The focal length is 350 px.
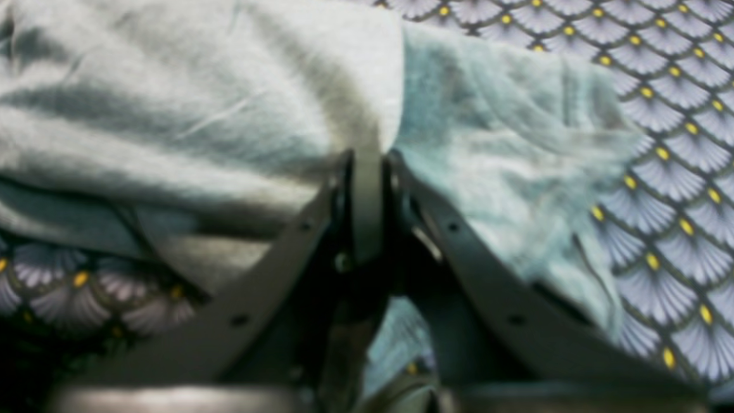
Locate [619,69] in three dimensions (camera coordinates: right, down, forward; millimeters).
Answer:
(143, -78, 189)

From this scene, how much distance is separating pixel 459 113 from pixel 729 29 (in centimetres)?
20.8

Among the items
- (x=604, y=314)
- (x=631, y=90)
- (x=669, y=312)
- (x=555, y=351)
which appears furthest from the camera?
(x=631, y=90)

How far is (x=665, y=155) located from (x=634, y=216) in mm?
43

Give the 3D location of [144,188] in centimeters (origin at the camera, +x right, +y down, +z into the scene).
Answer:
(-7.2, -0.6, 11.6)

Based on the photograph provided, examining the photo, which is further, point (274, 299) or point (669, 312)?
point (669, 312)

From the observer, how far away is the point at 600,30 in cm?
19.9

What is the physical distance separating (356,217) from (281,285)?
0.118ft

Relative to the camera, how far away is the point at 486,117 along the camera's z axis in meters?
0.137

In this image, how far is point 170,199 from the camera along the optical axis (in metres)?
0.116

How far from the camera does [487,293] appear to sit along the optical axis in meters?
0.062

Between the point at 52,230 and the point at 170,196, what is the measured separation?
5.7 cm

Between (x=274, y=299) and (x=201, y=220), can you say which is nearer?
(x=274, y=299)

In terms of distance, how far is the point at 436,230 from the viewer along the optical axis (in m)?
0.079

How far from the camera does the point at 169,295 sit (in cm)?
14.0

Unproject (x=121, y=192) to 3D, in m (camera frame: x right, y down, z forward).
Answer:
(-0.081, -0.005, 0.118)

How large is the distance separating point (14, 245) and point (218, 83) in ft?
0.379

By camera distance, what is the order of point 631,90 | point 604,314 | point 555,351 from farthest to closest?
point 631,90, point 604,314, point 555,351

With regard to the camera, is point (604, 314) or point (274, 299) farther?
point (604, 314)

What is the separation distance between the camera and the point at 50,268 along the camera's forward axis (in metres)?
0.145

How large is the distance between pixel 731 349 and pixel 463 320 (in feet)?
0.477

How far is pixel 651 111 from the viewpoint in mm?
178

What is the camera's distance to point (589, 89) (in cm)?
13.9
